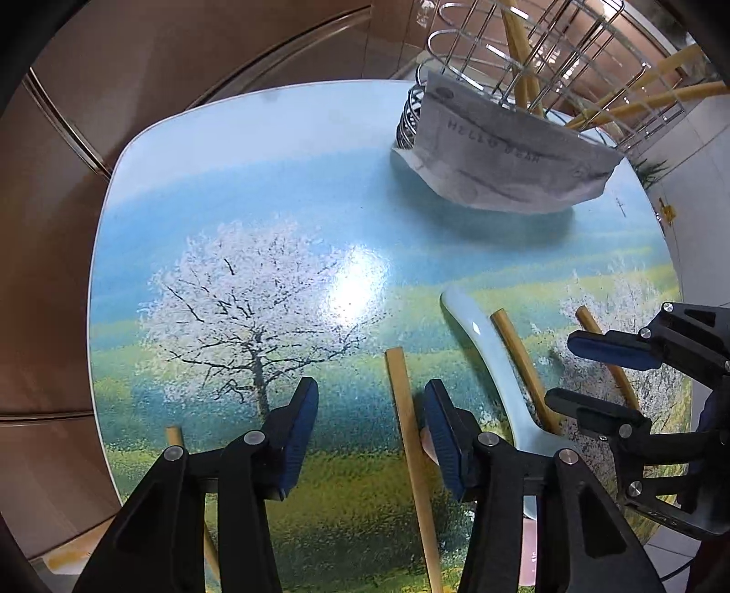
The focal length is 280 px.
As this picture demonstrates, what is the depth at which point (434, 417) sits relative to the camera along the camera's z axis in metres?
0.11

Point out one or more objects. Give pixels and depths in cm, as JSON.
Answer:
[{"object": "glossy desk", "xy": [274, 192], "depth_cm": 17.2}]

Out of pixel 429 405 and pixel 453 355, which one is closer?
pixel 429 405

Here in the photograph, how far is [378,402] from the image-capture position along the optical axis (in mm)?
151

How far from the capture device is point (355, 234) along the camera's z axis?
171 mm

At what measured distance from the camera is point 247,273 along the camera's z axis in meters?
0.16

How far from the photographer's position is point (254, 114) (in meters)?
0.19

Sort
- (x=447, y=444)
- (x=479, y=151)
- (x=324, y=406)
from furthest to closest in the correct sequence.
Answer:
(x=324, y=406)
(x=479, y=151)
(x=447, y=444)

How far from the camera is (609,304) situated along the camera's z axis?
6.42 inches

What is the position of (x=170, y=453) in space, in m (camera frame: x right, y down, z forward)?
(-0.063, 0.045, 0.064)

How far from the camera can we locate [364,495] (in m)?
0.14

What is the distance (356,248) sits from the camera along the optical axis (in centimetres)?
16.9

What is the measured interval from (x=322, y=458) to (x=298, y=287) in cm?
9.9

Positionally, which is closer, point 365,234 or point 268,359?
point 268,359

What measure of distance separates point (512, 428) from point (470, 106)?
167 millimetres

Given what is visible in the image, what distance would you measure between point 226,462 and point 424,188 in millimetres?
194

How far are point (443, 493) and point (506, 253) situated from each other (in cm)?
16.1

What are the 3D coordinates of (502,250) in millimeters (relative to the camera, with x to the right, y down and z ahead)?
(90, -42, 175)
